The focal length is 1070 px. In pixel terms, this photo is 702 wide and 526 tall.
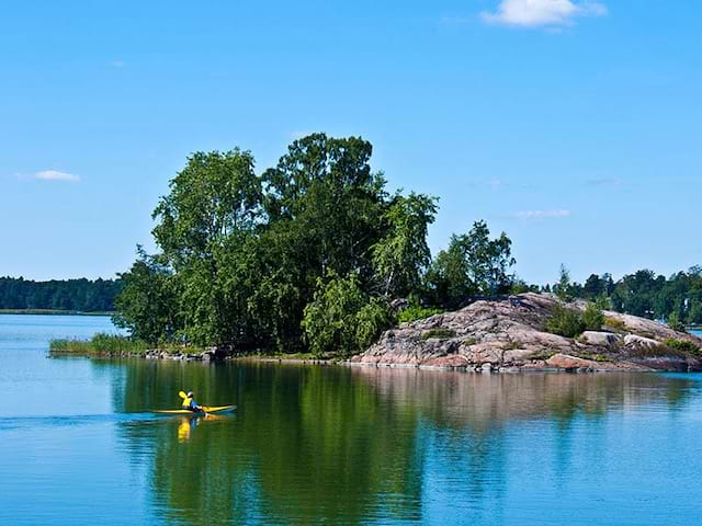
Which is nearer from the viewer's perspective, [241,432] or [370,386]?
[241,432]

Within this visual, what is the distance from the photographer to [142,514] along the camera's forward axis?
34.6 meters

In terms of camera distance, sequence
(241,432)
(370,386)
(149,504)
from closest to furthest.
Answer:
(149,504) → (241,432) → (370,386)

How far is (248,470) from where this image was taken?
1626 inches

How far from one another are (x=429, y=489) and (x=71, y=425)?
2174 centimetres

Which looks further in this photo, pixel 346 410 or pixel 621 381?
pixel 621 381

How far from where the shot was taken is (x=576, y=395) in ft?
227

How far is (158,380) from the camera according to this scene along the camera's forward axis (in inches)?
3022

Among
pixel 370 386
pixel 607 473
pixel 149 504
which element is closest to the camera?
pixel 149 504

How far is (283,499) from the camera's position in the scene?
36469 millimetres

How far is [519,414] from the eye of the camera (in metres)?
58.5

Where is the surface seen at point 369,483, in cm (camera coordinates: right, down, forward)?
(67, 814, 3950)

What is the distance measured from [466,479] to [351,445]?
8376 millimetres

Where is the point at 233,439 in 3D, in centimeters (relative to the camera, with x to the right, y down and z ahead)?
(-537, 807, 4888)

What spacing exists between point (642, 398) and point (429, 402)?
1447cm

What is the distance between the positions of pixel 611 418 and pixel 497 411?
20.3 feet

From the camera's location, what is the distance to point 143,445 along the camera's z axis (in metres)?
47.5

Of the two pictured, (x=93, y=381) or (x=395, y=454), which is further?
(x=93, y=381)

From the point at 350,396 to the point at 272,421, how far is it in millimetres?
12626

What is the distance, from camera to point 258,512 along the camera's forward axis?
3466 cm

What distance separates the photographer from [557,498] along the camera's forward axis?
3794 cm

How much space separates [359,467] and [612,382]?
4025cm

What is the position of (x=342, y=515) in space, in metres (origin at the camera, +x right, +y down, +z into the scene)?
(-0.26, 8.13, 34.47)
